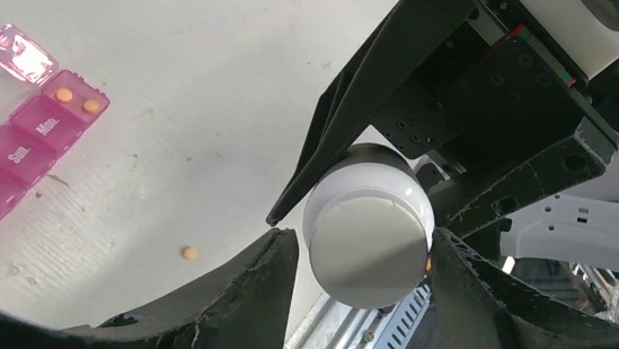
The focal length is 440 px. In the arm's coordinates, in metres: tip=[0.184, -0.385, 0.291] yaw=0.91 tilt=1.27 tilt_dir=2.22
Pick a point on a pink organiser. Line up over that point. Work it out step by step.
Pink organiser: at (53, 118)
Where the gripper would land: (361, 235)
Offset right in the image ≈ -0.086 m
Offset up in the image ≈ 0.106 m
Image right, in the arm's axes = (cos(yaw), sin(yaw)) = (cos(0.91), sin(0.91)) = (0.614, 0.790)
Image up, in the arm's axes = (-sin(yaw), cos(yaw)) = (-0.790, 0.614)
Move = offset right × image right + offset up × image up = -0.086 × (0.614, 0.790) + 0.106 × (-0.790, 0.614) = (-0.137, -0.003) m
New position = tip + move = (0.184, -0.385) + (-0.137, -0.003) = (0.047, -0.388) m
Distance to move = √((-0.137)² + (-0.003)²) = 0.137 m
Lined up to begin with (within 0.02 m)? 0.137 ≥ 0.02, so no
